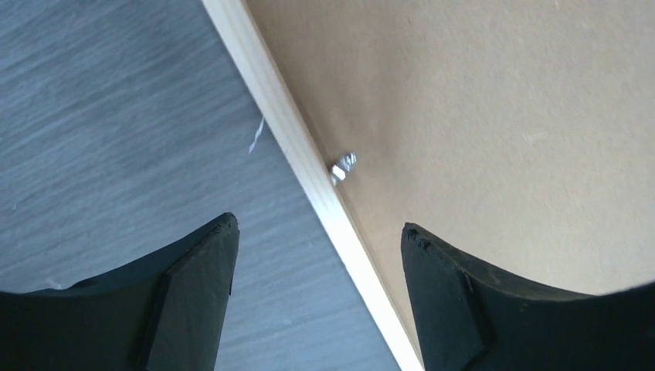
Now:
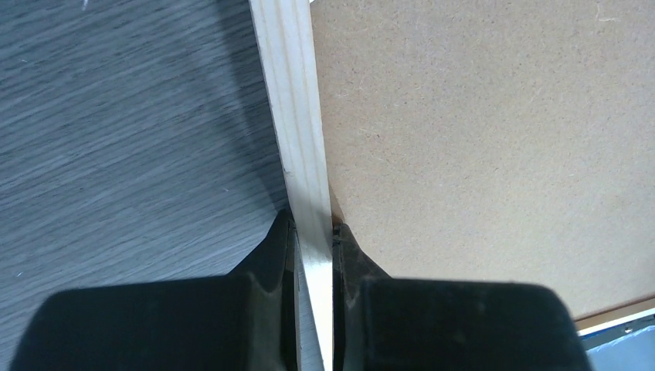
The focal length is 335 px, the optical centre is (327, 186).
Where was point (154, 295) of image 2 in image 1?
on the gripper
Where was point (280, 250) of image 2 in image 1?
on the gripper
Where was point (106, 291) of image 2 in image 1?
on the gripper
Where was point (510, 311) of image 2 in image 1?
on the gripper
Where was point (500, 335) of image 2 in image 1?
on the gripper
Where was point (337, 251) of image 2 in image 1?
on the gripper
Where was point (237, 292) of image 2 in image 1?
on the gripper
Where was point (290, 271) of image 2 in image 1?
on the gripper
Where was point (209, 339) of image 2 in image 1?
on the gripper
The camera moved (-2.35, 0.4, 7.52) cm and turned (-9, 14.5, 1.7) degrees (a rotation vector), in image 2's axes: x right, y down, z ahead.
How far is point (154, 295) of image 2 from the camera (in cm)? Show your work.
Match in image 1: it moves with the camera, so can't triangulate
Depth by eye ≈ 3.3 cm
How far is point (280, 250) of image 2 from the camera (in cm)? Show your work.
Match in image 1: it moves with the camera, so can't triangulate
Depth by eye ≈ 10.3 cm
